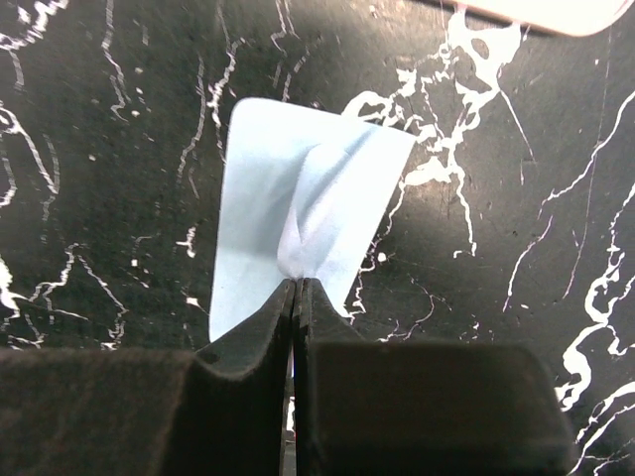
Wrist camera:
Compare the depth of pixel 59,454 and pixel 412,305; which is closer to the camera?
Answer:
Pixel 59,454 is the nearer one.
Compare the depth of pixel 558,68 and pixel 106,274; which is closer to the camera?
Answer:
Pixel 558,68 is the nearer one.
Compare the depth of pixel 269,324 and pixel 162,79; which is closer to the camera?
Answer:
Pixel 269,324 is the nearer one.
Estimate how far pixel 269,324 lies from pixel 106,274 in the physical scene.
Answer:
I'd say 137mm.
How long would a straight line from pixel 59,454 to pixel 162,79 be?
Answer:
152mm or so.
